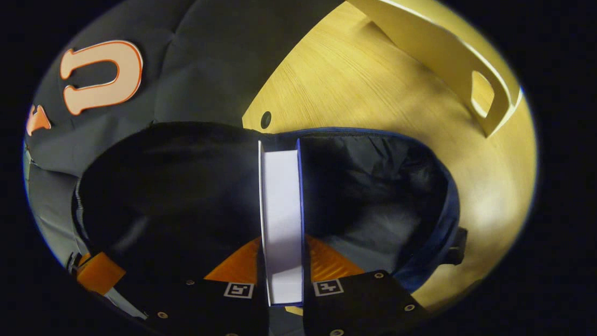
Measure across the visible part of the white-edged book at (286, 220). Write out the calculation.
Actual size ≈ 3.6 cm
Edge pixels: (260, 223), (304, 219)
Apparent size = √((304 − 260)² + (223 − 219)²) = 44 px
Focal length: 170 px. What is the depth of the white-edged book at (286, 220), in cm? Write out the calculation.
Depth = focal length × actual size / apparent size = 170 × 3.6 / 44 = 13.9 cm
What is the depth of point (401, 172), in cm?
16.9
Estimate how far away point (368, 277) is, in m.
0.06
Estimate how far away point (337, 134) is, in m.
0.22
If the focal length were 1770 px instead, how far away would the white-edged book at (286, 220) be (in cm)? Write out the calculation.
Depth = focal length × actual size / apparent size = 1770 × 3.6 / 44 = 144.8 cm
